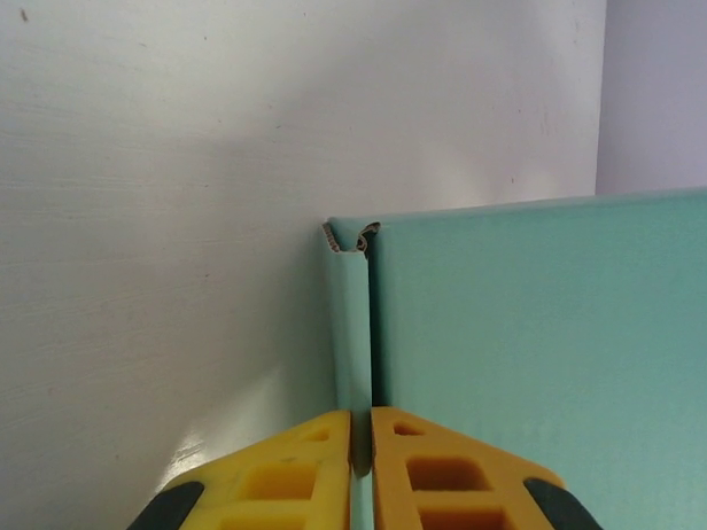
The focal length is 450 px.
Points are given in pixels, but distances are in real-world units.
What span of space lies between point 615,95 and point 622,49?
0.06m

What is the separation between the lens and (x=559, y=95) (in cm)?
37.2

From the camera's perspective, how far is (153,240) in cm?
7.7

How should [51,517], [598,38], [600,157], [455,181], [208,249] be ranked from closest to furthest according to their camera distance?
[51,517] → [208,249] → [455,181] → [598,38] → [600,157]

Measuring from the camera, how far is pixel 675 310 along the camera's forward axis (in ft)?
0.41

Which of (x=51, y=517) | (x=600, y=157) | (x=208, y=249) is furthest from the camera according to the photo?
(x=600, y=157)

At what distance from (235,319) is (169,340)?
0.052ft

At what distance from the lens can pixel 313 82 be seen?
11.0cm

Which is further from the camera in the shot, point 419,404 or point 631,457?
point 631,457

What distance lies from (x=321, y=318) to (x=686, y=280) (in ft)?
0.33

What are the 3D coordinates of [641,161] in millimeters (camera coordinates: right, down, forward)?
(414, -149, 644)

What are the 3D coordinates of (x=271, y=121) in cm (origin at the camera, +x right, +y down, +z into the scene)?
(-1.8, -3.2, 9.8)

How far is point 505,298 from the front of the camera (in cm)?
10.5

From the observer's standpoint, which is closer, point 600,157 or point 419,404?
point 419,404

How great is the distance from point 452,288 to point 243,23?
70mm

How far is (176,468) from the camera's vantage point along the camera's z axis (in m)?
0.08

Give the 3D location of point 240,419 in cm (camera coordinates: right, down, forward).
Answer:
(-2.5, 3.3, 9.7)

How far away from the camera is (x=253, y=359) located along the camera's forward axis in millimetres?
99

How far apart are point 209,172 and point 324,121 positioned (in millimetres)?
40

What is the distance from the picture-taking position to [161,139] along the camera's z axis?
7.7 cm

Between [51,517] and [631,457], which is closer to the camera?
[51,517]

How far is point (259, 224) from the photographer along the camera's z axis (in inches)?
3.86

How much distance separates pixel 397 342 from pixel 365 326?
1.0 centimetres
